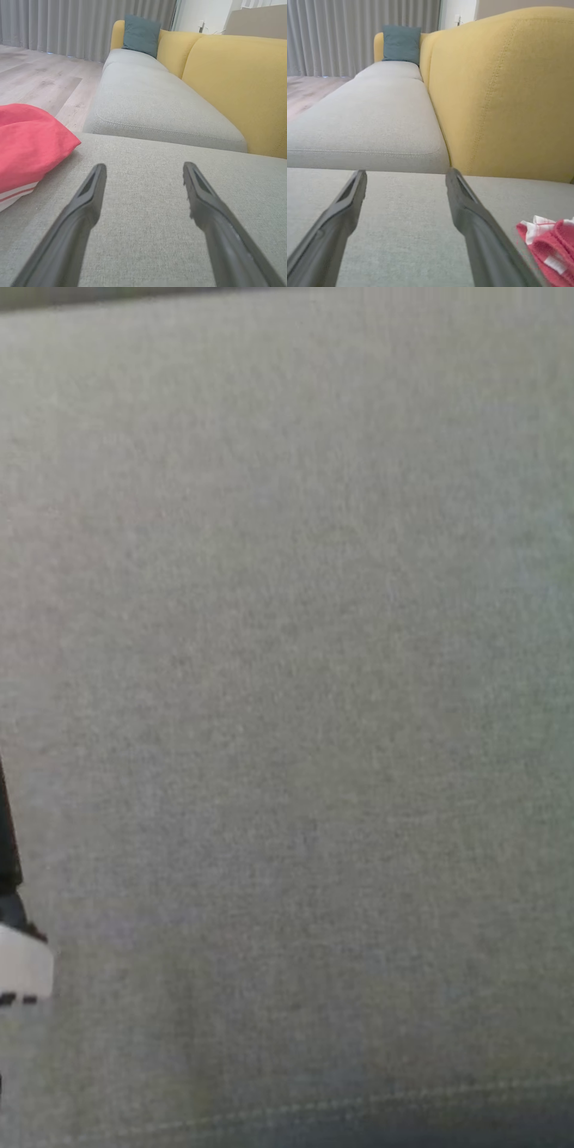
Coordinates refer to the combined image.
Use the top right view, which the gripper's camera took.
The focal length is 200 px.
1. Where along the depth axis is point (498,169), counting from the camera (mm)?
507 millimeters
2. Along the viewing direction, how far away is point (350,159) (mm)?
509 millimeters
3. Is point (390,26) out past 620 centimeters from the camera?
no
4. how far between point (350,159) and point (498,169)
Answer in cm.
38.4 centimeters
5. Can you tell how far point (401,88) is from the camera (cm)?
109.0 centimeters
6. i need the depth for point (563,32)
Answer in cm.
39.8 centimeters
